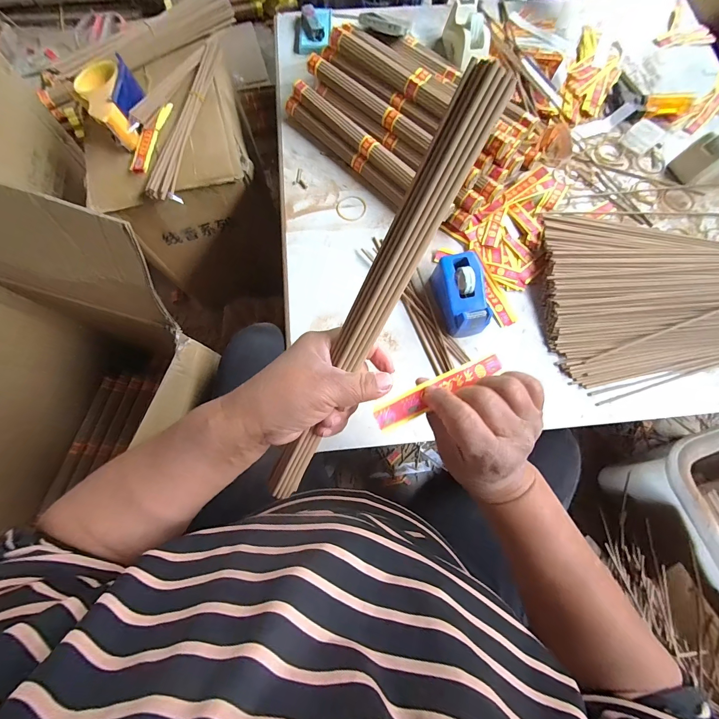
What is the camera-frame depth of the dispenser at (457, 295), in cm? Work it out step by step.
Edge pixels: (450, 254), (468, 336)
Real span across the view ~ 11.1 cm
Span in the image = sqrt((468 - 450)**2 + (336 - 254)**2) = 84 px
Focal length ~ 340 px
Distance = focal length * real span / span in the image = 340 * 11.1 / 84 = 44.9 cm
